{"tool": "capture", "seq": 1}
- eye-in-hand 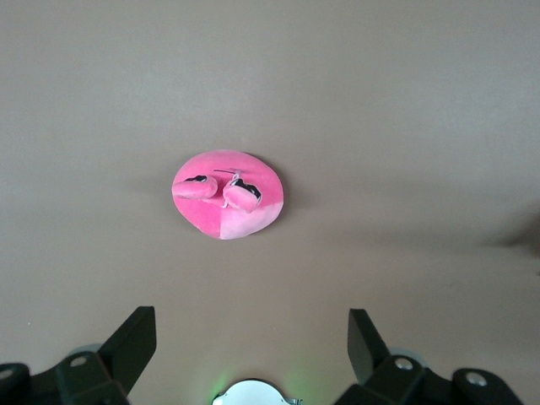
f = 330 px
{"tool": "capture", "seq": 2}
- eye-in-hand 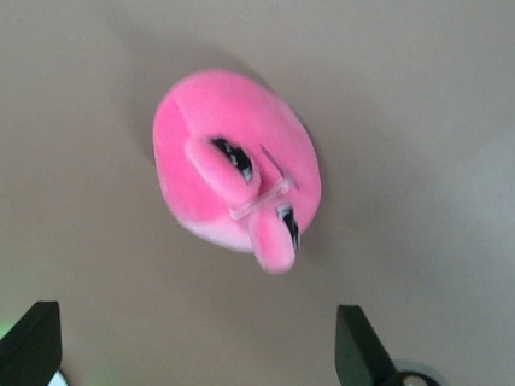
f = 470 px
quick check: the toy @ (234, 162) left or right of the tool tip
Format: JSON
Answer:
{"value": "right"}
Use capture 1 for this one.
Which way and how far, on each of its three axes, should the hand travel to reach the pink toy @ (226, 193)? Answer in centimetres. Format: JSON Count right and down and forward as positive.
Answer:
{"right_cm": -5.2, "down_cm": -5.4, "forward_cm": 28.3}
